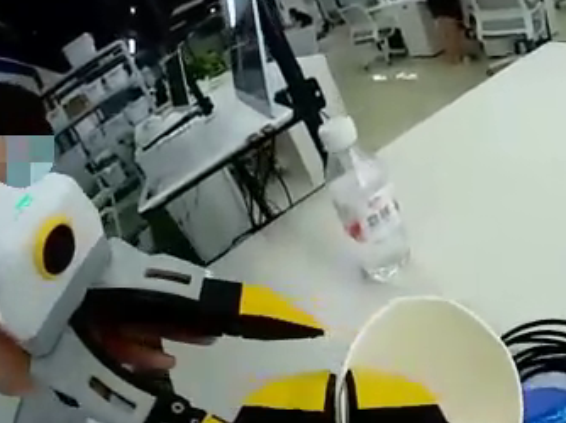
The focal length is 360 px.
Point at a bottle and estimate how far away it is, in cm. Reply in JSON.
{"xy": [356, 178], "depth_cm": 31.0}
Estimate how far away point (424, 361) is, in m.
0.116
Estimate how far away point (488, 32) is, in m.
2.487
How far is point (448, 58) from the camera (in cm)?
363.9
